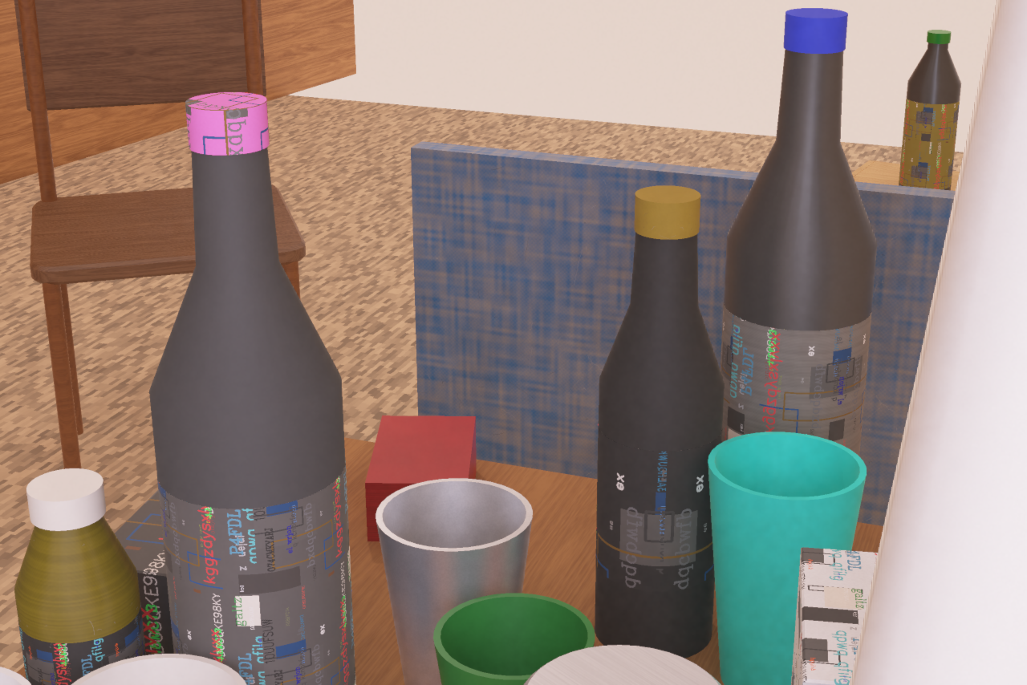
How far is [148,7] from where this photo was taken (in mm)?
2752

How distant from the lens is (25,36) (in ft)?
8.873

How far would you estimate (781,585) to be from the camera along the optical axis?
0.709 meters

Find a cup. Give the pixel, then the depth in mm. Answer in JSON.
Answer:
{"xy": [773, 540], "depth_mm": 699}

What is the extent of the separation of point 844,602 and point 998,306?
9.15 inches

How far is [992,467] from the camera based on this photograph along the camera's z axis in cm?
34.2

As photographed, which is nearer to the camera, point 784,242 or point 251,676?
point 251,676

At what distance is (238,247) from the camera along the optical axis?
1.937ft

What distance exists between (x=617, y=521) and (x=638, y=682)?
0.269m

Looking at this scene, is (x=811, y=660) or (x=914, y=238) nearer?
(x=811, y=660)

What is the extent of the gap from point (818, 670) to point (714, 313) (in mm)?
624

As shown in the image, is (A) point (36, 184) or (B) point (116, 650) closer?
(B) point (116, 650)

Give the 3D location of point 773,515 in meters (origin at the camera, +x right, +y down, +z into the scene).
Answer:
(0.115, 0.076, 0.693)

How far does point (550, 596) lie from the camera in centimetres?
83.5

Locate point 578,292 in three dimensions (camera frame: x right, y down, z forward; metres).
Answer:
(0.048, -0.037, 1.147)

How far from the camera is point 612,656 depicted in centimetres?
50.2

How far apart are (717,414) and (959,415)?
0.397 m

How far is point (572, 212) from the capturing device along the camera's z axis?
112.7 cm
